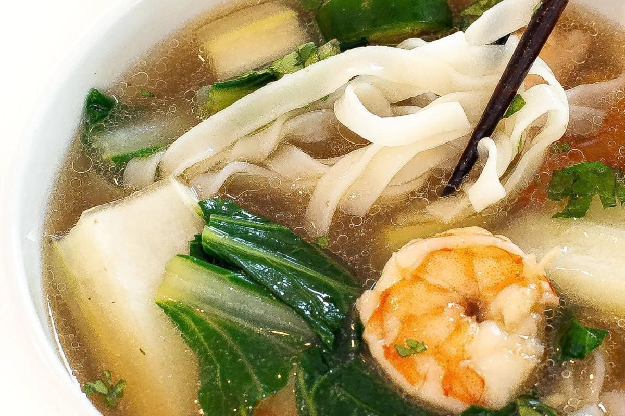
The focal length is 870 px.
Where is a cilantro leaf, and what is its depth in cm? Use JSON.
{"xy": [578, 340], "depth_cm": 18.1}
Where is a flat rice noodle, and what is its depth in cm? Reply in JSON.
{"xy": [314, 91], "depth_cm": 20.1}
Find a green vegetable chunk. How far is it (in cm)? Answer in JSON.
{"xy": [282, 265], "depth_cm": 19.0}
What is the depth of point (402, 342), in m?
0.173
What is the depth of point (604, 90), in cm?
21.4
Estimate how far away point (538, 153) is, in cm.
19.9
